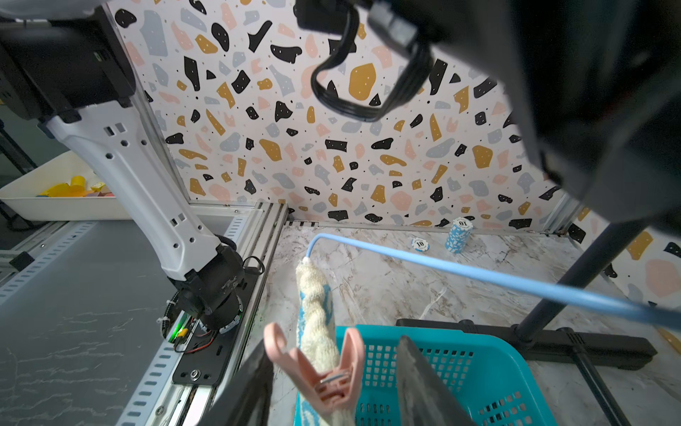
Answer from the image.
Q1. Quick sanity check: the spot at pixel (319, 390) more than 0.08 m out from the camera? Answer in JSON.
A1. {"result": true}

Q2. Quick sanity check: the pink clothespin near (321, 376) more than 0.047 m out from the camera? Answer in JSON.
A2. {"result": true}

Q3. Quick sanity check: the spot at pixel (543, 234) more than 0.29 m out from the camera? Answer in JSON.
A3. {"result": true}

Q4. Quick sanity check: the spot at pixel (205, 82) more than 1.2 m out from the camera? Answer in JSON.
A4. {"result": false}

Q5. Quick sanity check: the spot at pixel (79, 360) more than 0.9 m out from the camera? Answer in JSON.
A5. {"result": false}

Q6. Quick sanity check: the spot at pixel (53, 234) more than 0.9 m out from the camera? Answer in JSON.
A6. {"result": false}

